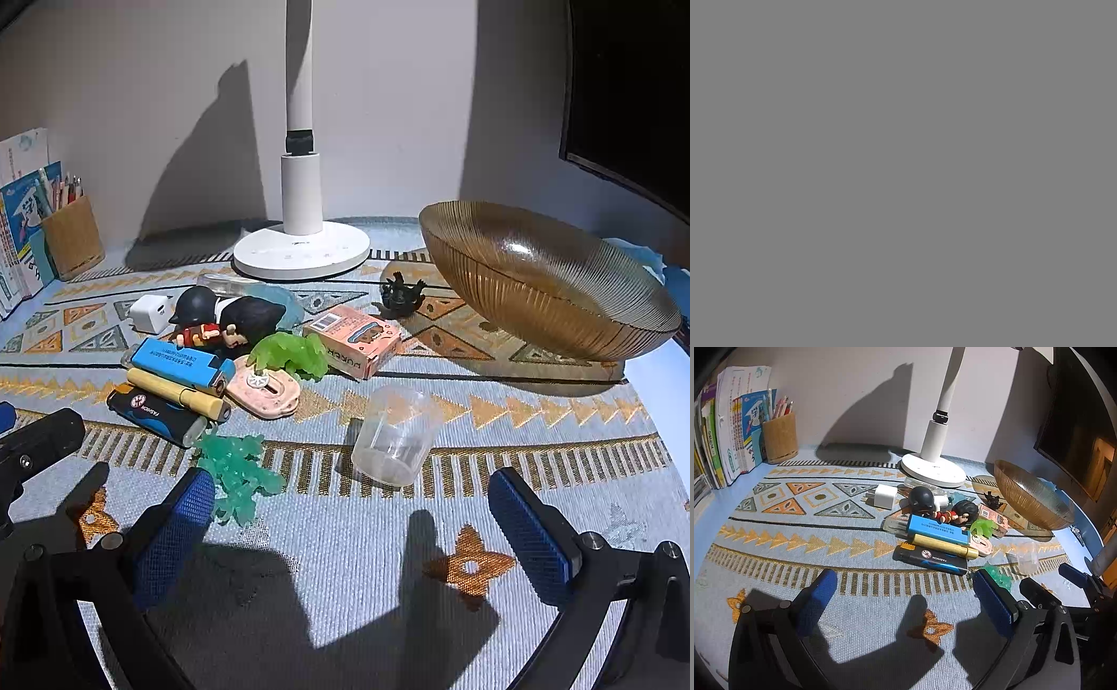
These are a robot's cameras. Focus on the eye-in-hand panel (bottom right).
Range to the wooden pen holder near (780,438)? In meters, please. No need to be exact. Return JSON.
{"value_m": 0.27}

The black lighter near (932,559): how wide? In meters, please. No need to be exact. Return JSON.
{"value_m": 0.02}

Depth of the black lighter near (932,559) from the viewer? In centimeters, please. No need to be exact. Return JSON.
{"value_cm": 17}

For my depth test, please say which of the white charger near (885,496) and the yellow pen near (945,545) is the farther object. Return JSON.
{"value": "white charger"}

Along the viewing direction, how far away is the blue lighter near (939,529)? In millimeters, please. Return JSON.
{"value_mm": 191}

